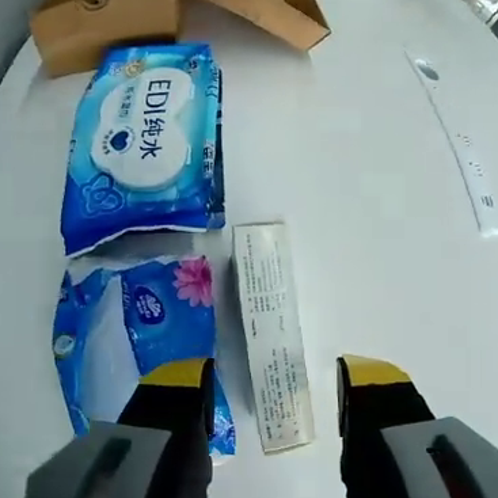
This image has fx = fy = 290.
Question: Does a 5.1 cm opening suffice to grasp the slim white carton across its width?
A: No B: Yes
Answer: B

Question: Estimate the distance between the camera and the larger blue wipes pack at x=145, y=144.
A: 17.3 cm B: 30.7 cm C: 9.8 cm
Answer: A

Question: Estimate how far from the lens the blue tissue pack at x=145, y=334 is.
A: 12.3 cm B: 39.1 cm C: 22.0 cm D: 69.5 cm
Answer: A

